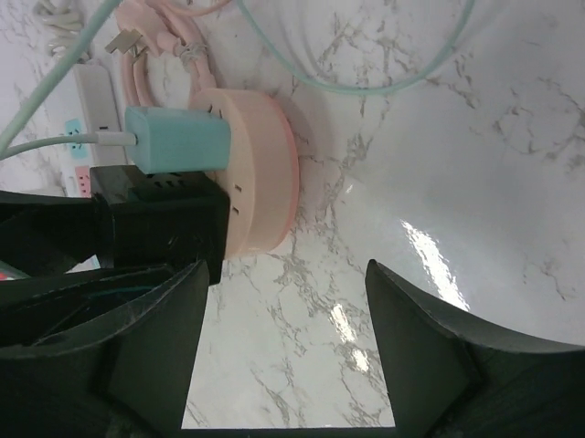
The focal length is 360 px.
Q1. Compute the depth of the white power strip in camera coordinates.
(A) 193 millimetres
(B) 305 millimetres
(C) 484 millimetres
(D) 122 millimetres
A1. (B)

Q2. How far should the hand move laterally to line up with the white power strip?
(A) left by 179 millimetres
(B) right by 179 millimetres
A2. (A)

